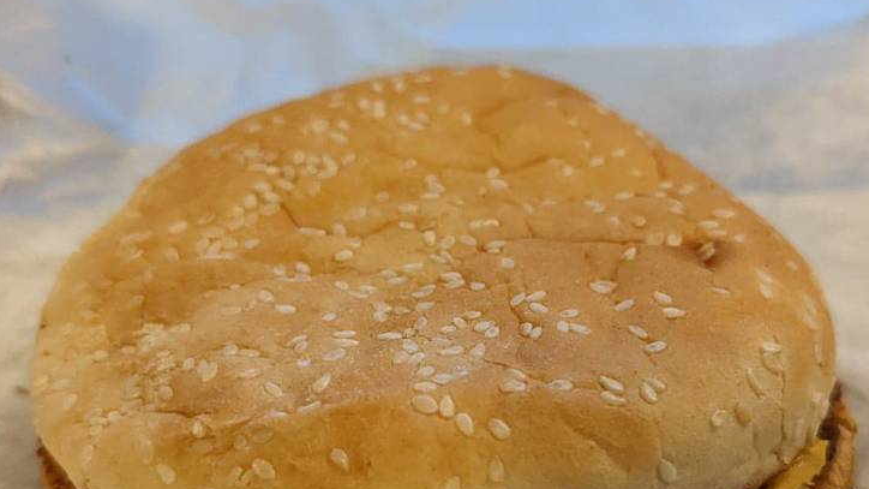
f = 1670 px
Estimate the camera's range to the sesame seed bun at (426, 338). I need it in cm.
22.7cm
